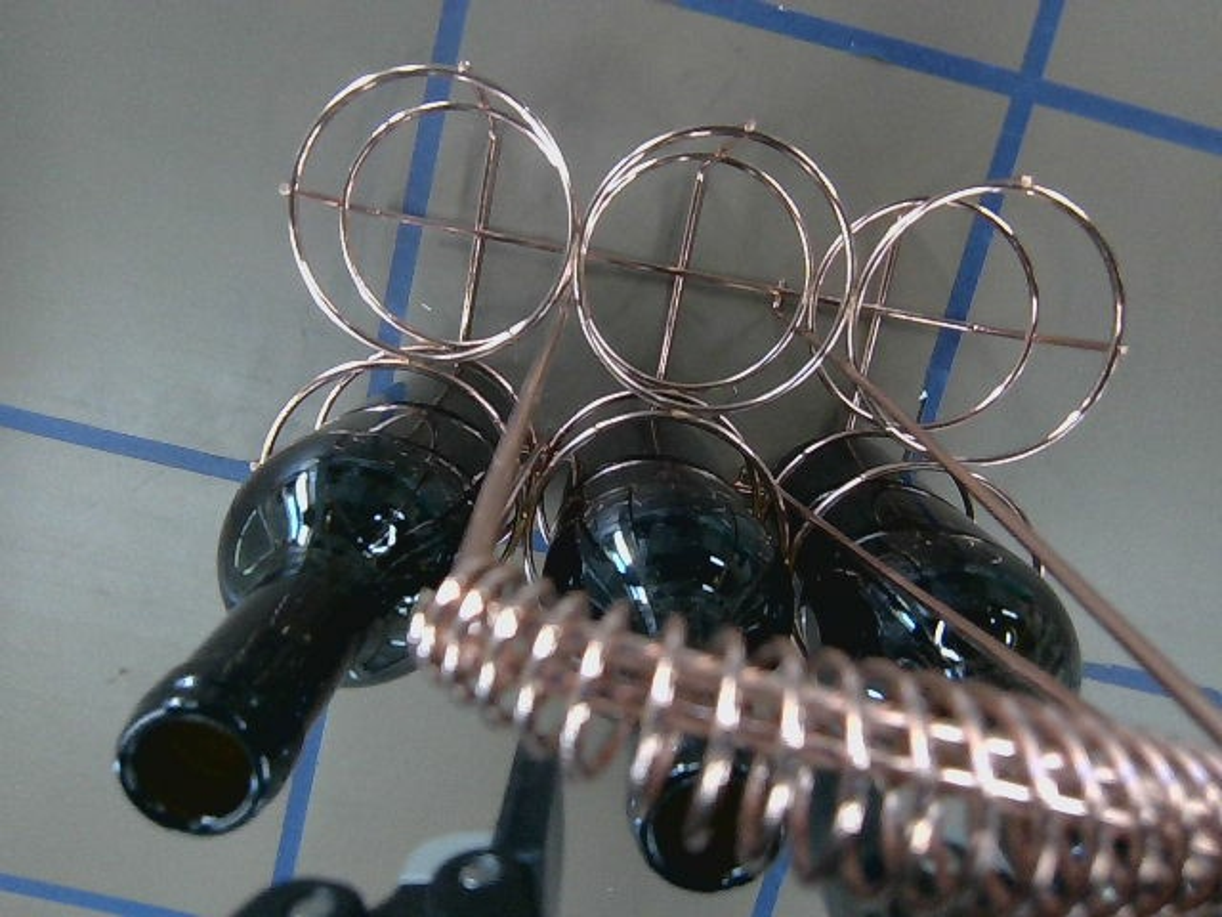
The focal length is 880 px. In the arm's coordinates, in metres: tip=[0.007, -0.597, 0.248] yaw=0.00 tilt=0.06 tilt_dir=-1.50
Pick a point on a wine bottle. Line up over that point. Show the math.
Wine bottle: at (346, 524)
Where the gripper would land: (682, 784)
Offset right in the picture: about -0.077 m
Offset up in the picture: about 0.035 m
Picture right, in the arm's axes = (cos(yaw), sin(yaw)) = (cos(0.00), sin(0.00)) = (1.000, 0.000)
Picture up, in the arm's axes = (-sin(yaw), cos(yaw)) = (0.000, 1.000)
Move = offset right * picture right + offset up * picture up = -0.077 * (1.000, 0.000) + 0.035 * (0.000, 1.000) = (-0.077, 0.035) m
New position = tip + move = (0.007, -0.597) + (-0.077, 0.035) = (-0.070, -0.562) m
Distance to move = sqrt((-0.077)^2 + 0.035^2) = 0.085 m
Lined up already (within 0.02 m)? 0.085 >= 0.02, so no
